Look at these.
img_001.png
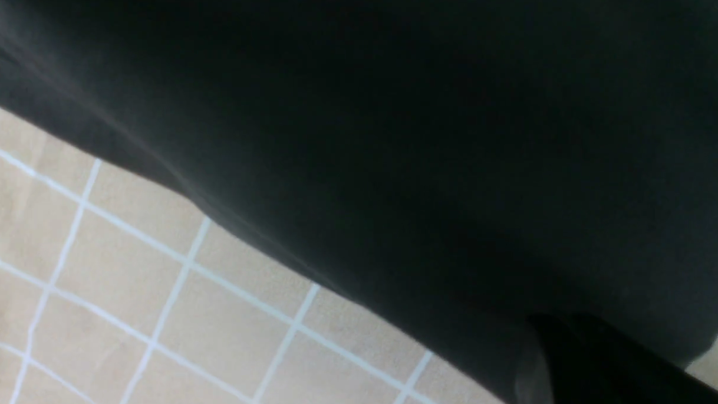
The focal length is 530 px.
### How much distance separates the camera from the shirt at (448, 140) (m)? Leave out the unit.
0.168

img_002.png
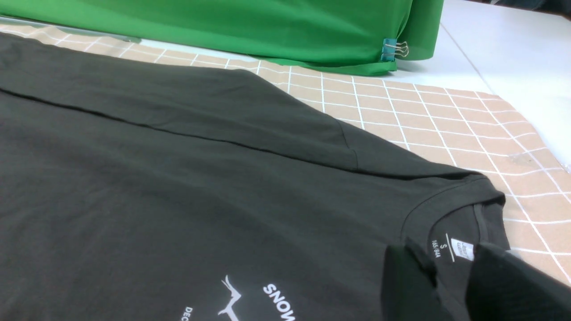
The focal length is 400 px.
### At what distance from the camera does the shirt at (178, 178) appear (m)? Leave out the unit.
0.363

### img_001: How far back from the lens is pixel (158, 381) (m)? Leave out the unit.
0.214

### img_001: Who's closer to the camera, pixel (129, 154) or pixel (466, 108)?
pixel (466, 108)

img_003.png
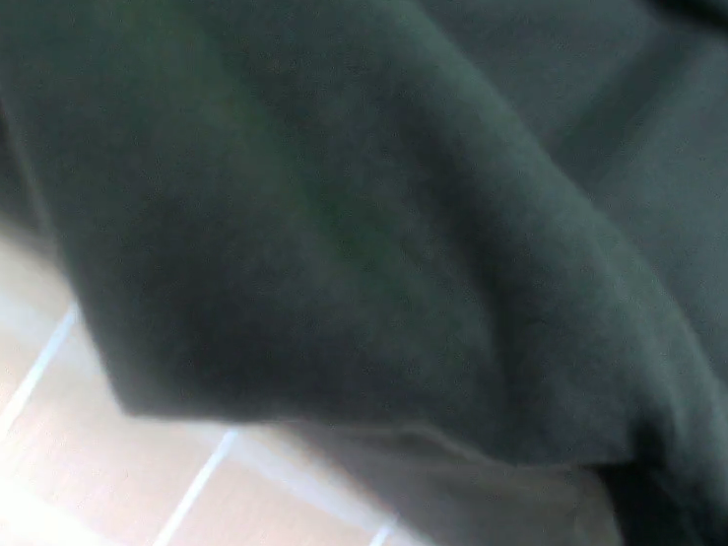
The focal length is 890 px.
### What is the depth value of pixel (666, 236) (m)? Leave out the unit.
0.218

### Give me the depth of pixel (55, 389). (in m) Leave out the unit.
0.203

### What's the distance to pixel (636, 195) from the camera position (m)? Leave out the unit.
0.217

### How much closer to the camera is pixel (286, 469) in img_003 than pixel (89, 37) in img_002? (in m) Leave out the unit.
0.386

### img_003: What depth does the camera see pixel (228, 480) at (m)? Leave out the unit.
0.213

